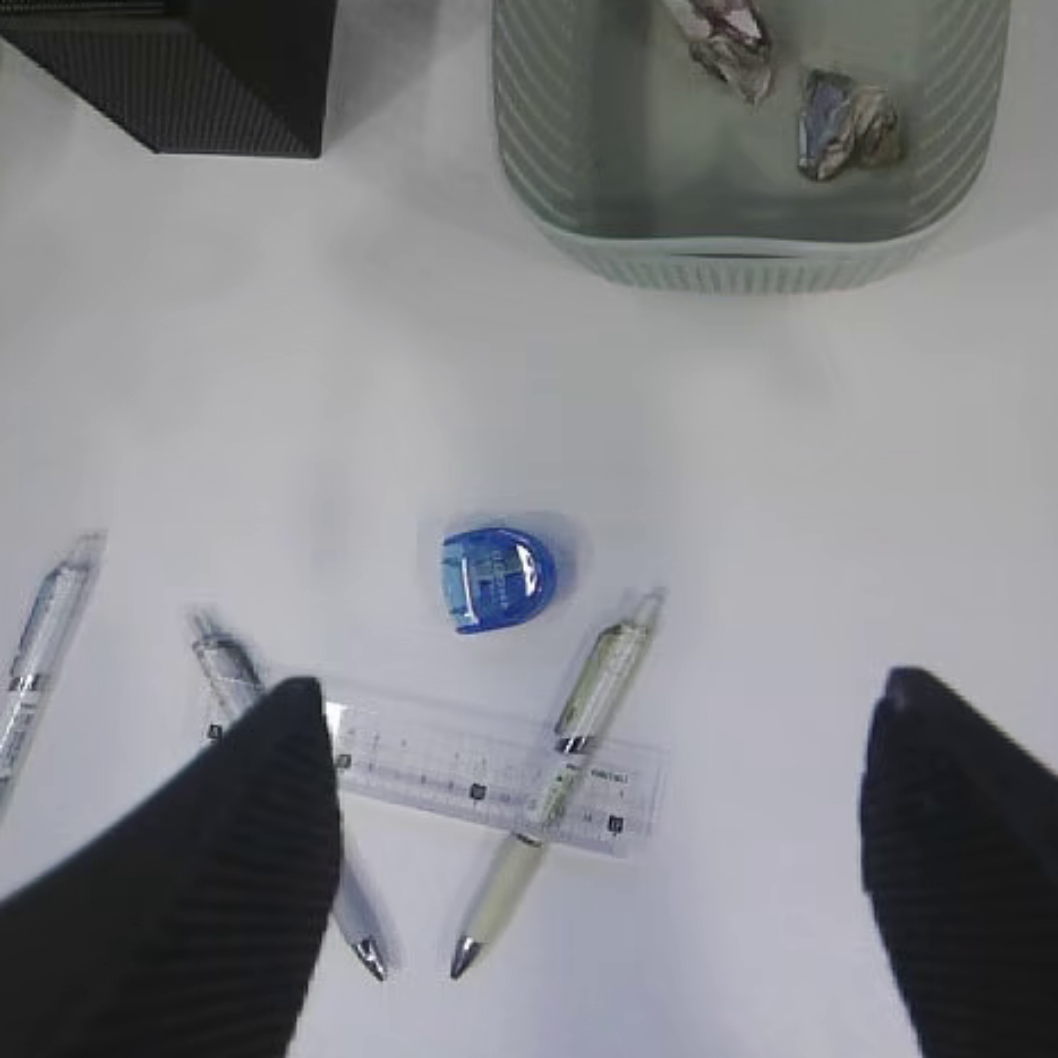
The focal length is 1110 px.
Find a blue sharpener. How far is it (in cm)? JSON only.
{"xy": [499, 572], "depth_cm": 39.7}
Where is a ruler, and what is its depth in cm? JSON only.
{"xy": [458, 762], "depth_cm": 40.7}
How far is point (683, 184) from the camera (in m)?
0.422
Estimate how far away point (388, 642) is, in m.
0.417
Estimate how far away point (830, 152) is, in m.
0.399
